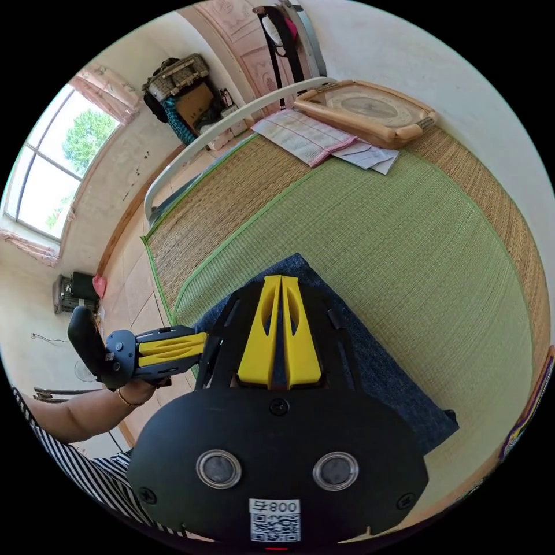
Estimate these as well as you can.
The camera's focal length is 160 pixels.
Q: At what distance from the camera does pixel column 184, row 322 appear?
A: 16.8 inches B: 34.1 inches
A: A
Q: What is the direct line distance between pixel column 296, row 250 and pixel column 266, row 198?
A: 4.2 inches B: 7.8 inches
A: B
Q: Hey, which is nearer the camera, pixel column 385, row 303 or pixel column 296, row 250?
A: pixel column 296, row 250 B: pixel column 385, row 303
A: B
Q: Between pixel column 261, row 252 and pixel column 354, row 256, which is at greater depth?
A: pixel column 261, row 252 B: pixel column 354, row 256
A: A
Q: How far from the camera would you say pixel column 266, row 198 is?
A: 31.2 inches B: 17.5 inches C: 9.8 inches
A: B
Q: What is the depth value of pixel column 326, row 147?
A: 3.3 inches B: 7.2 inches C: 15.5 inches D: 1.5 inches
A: C
